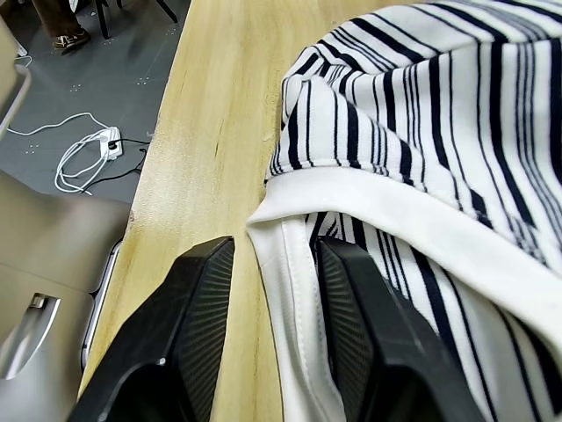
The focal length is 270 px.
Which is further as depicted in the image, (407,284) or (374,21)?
(374,21)

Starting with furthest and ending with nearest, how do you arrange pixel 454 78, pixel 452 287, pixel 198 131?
pixel 198 131, pixel 454 78, pixel 452 287

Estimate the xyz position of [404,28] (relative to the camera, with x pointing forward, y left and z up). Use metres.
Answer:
(0.131, -0.061, 0.097)

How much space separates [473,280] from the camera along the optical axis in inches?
3.15

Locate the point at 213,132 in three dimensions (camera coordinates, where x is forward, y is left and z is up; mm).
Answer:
(151, 38, 53)

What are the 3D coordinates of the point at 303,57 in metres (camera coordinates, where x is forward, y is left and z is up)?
(0.155, -0.013, 0.097)

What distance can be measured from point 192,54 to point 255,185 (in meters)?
0.13

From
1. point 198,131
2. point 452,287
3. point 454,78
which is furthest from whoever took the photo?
point 198,131

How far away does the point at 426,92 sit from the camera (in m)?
0.12

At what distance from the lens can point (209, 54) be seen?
7.42 inches

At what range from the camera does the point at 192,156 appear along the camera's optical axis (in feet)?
0.47

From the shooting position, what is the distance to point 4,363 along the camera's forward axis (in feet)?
0.26

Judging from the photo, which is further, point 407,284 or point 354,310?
point 407,284

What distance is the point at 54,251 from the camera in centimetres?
9.9

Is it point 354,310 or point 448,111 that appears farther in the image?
point 448,111

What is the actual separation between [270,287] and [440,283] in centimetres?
5.8

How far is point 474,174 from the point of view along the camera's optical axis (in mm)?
101

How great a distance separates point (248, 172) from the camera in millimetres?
132

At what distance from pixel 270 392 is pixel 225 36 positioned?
22.5cm

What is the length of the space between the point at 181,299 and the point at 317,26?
0.20 meters

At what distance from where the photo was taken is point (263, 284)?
4.13 inches

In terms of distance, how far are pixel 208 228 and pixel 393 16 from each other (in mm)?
141

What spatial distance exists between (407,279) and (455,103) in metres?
0.08
